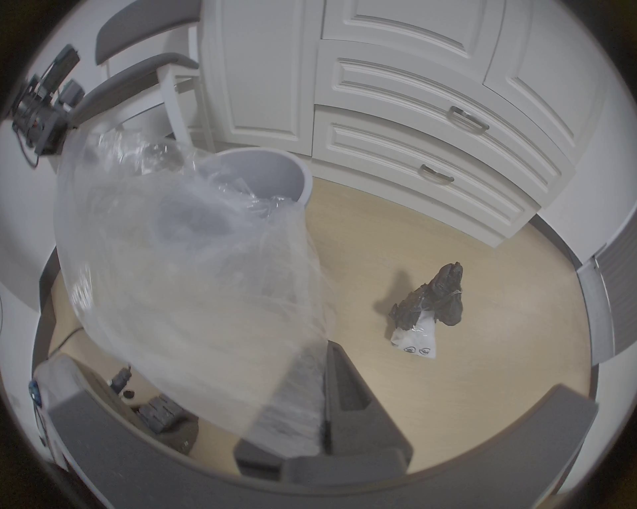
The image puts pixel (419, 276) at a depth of forty-two centimetres.
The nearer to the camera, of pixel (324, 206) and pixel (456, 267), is pixel (456, 267).
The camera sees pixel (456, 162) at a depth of thirty-six centimetres.
